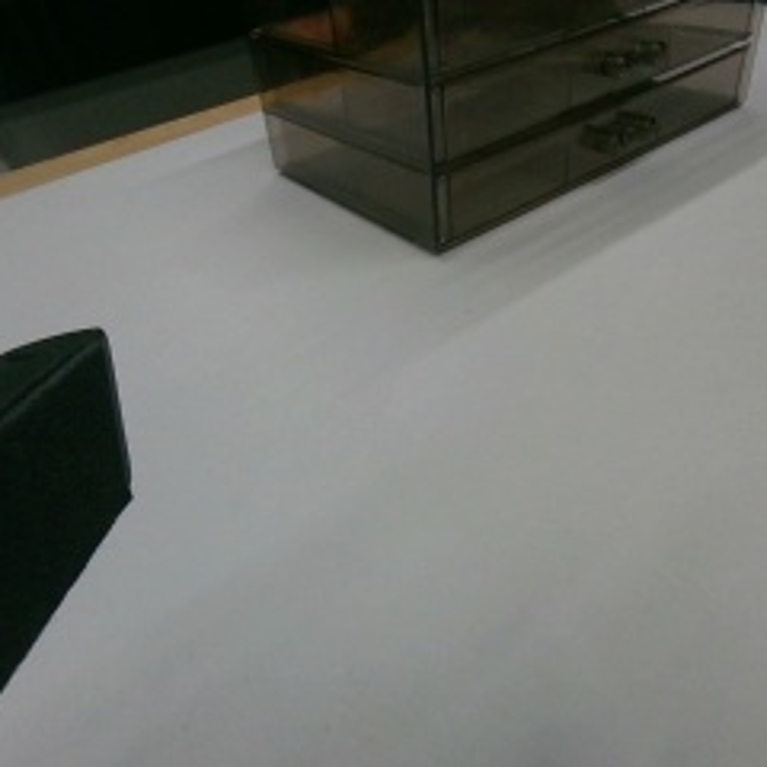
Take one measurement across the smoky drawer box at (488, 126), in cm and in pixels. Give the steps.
Physical size ≈ 22.7 cm
Edges: (266, 126), (698, 126)
Size in the image = 698 - 266 = 432 px
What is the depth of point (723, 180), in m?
0.328
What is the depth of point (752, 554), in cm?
17.0
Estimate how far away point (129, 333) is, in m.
0.267
